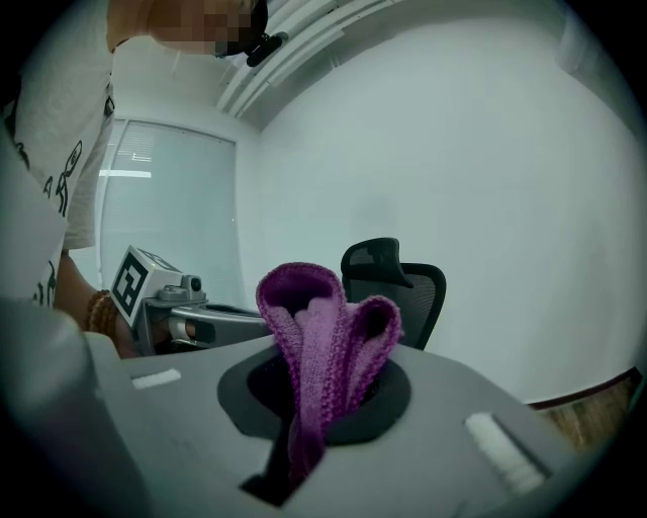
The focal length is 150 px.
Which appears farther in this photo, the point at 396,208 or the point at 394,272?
the point at 396,208

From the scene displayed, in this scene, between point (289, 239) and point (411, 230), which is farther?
point (289, 239)

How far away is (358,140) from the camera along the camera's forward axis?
91.1 centimetres

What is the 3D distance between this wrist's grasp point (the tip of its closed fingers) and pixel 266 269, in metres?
1.584

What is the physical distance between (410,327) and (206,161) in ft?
6.606

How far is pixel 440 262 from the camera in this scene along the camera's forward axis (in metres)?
0.689

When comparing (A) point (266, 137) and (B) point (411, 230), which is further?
(A) point (266, 137)

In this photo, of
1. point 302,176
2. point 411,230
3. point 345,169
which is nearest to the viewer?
point 411,230

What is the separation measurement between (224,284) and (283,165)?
125.8cm

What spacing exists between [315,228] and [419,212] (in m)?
0.715

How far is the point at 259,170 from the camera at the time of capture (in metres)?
1.606

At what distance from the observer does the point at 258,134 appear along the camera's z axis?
1.609m

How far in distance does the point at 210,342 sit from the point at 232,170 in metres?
1.805

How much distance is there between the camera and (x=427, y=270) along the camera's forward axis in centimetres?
48.9

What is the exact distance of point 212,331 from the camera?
11.2cm

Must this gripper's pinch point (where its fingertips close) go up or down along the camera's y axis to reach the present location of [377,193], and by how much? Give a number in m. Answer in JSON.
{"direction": "up", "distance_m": 0.424}

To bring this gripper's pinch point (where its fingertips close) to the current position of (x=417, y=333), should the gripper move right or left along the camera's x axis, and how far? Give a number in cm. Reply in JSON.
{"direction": "right", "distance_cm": 35.7}

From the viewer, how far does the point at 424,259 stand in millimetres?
740

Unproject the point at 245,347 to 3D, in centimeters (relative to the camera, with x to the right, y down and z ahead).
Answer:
(-3.7, 4.5, 6.4)

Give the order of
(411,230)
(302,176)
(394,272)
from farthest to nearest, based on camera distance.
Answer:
1. (302,176)
2. (411,230)
3. (394,272)

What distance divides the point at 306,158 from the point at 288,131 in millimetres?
513

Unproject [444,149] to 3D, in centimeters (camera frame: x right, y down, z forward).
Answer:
(68.6, -58.6, 61.6)

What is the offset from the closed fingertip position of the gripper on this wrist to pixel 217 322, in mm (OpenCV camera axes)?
(-84, 7, 8)

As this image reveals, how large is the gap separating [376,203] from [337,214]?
283 millimetres

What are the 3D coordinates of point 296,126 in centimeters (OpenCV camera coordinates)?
(-23.8, -125.1, 124.3)

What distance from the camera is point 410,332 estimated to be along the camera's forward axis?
49.3 cm

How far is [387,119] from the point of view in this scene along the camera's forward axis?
2.544 feet
